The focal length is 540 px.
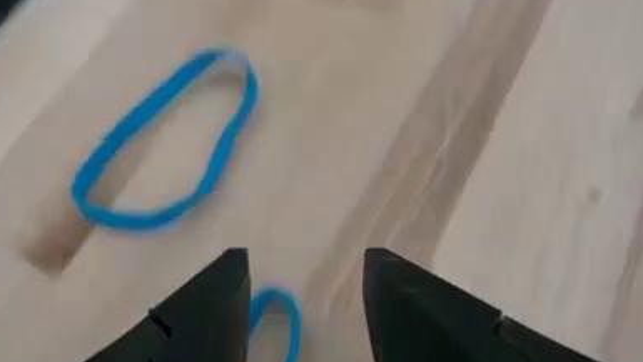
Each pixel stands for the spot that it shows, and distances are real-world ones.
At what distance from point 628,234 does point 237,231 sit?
10.8 centimetres

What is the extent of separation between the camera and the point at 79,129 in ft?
0.589

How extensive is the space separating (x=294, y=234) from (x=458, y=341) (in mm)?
94

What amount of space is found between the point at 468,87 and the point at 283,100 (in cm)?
6.0

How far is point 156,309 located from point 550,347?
5.1 cm

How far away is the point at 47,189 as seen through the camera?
0.557 ft

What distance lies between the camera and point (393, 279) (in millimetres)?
91

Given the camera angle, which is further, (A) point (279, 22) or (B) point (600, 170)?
(A) point (279, 22)

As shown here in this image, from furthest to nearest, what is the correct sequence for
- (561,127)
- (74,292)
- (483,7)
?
1. (483,7)
2. (561,127)
3. (74,292)

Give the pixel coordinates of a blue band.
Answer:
[274, 357]

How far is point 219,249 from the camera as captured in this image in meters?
0.159

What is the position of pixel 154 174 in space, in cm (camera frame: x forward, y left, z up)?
(17.1, 5.5, 0.2)

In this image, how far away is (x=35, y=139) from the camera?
17.9 cm

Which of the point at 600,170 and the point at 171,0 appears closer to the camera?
the point at 600,170

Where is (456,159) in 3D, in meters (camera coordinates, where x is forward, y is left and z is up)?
(0.170, -0.040, 0.007)

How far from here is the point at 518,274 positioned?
15.4 cm

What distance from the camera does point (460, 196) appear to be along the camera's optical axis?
0.165 m

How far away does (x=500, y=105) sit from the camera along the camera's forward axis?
0.178 metres
